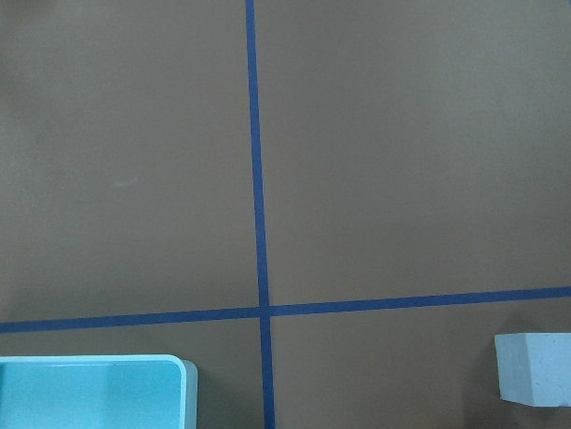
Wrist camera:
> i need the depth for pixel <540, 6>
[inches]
21.0 inches.
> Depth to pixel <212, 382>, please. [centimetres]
41.5 centimetres.
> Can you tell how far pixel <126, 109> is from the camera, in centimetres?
48.9 centimetres.
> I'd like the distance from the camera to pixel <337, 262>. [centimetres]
44.7 centimetres.
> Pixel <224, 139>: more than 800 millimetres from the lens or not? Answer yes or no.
No.
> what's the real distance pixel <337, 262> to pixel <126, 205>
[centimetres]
23.1 centimetres.
